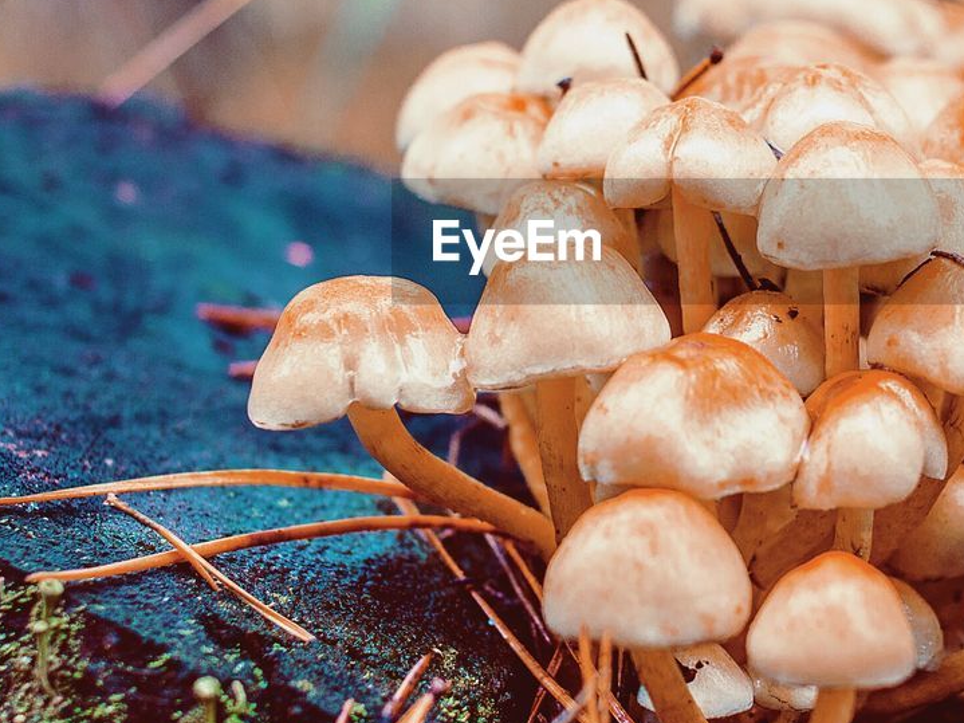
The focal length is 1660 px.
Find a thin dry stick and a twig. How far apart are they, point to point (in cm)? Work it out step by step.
Thin dry stick: pixel (199, 482), depth ~ 22.7 cm
Twig: pixel (213, 572), depth ~ 20.3 cm
Offset across the image ~ 1.1 cm
Depth offset = 22.7 - 20.3 = 2.4 cm
Straight-line distance = sqrt(offset across the image**2 + depth offset**2) = sqrt(1.1**2 + 2.4**2) = 2.6 cm
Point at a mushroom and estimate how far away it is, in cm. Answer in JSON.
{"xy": [653, 598], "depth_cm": 16.6}
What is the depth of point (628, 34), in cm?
21.8
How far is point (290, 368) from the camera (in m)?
0.188
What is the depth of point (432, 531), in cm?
23.2
